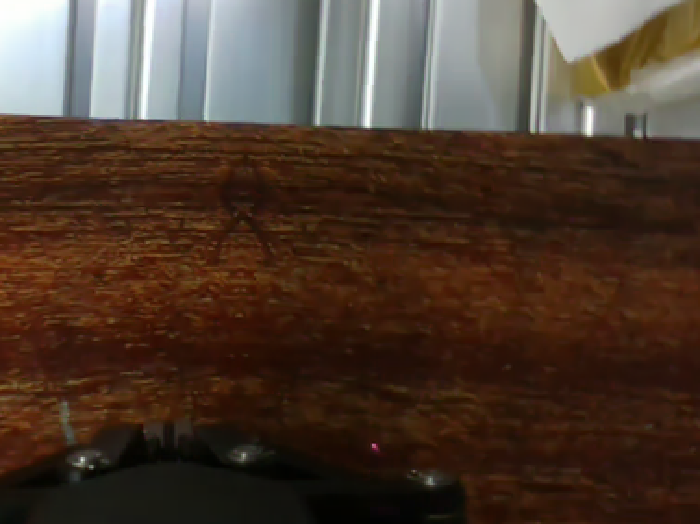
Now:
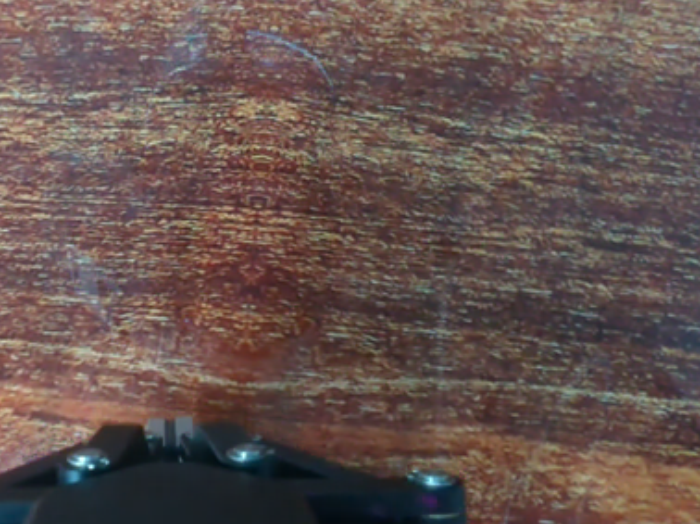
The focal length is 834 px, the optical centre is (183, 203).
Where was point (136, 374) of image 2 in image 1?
out of view
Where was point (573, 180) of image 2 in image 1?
[502, 433]
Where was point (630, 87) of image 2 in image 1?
[537, 352]
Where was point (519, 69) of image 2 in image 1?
[445, 341]
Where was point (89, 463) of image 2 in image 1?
on the gripper
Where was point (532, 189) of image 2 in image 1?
[470, 443]
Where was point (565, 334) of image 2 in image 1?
out of view
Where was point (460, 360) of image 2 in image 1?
out of view
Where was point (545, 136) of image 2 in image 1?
[474, 396]
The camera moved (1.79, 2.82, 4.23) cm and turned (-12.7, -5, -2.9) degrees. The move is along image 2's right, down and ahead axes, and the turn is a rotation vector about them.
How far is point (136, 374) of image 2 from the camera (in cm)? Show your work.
In image 1: out of view, so can't triangulate
Depth by eye: about 27.6 cm
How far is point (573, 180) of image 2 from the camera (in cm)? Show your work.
In image 1: (502, 433)
Lens distortion: small
With the camera's turn undone = (502, 433) rotated by (12.7, 5, 2.9) degrees = (567, 265)
Parallax in y = 265 - 180 = 85 px
Pixels from centre = 265 - 203 = 62 px
Depth = (focal length * move down - pixels from centre * move ahead) / parallax = (834 * 2.82 - 62 * 4.23) / 85 = (2351.88 - 262.26) / 85 = 2089.62 / 85 = 24.6 cm
